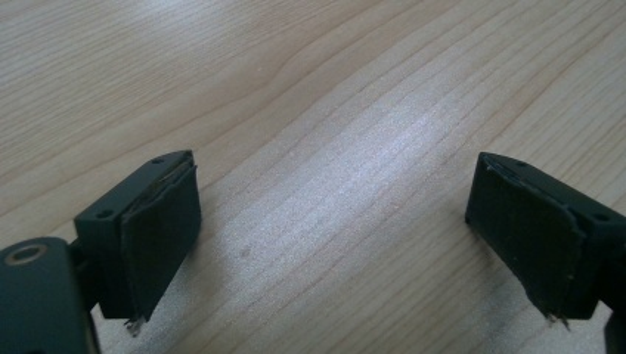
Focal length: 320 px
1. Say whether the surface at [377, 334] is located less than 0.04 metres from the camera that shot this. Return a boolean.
false
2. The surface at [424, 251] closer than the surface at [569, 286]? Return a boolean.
false
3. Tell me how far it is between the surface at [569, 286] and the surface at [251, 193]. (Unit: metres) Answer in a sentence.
It comes to 0.085 metres.
